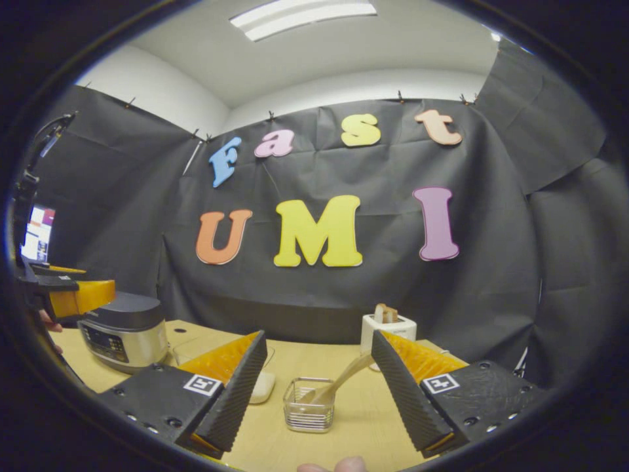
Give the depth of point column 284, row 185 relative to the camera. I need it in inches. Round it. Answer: Along the camera's viewing axis, point column 284, row 185 is 39 inches out.
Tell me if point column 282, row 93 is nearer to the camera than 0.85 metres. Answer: no
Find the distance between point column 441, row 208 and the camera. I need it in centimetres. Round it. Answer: The range from the camera to point column 441, row 208 is 69 centimetres.
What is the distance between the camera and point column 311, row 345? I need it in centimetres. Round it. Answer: In camera coordinates, point column 311, row 345 has a depth of 71 centimetres.
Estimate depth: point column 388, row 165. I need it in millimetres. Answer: The distance from the camera to point column 388, row 165 is 832 millimetres.
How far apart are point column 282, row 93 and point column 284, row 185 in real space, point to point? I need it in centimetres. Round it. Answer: The segment joining point column 282, row 93 and point column 284, row 185 has a length of 183 centimetres.
